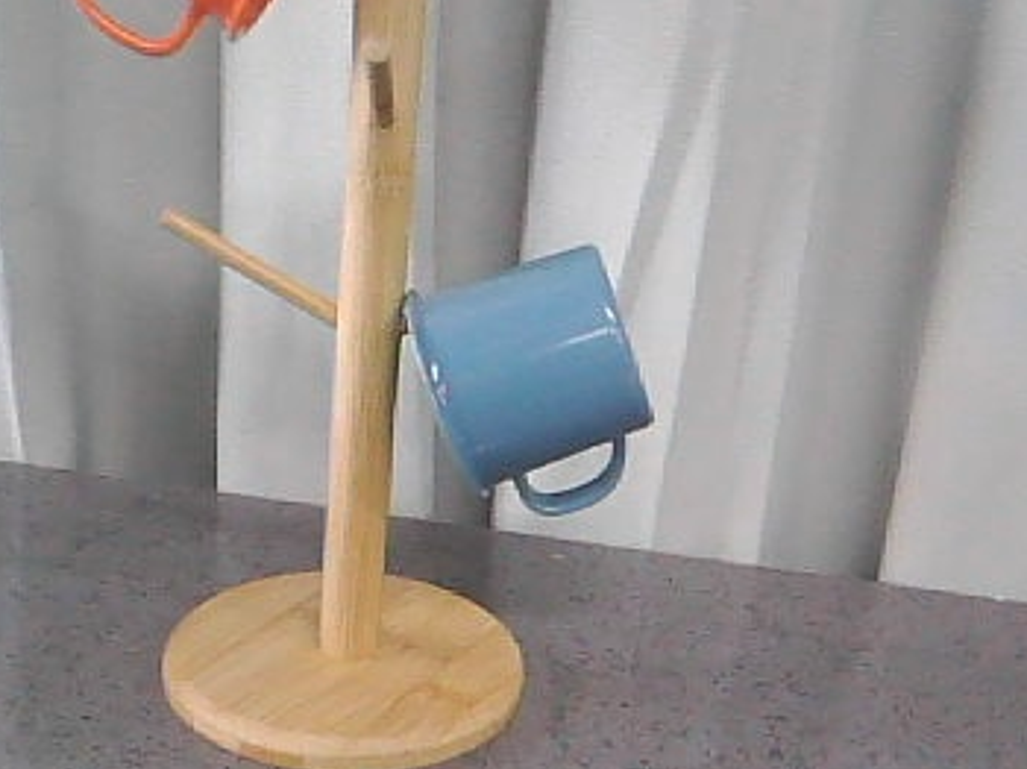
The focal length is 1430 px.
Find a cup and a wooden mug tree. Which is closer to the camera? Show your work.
Cup: pixel (523, 350), depth ≈ 46.5 cm
Wooden mug tree: pixel (347, 667), depth ≈ 52.5 cm
Comparison: 46.5 < 52.5
Closer: cup
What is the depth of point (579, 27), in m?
0.583
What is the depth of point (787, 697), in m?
0.569
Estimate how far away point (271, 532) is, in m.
0.647
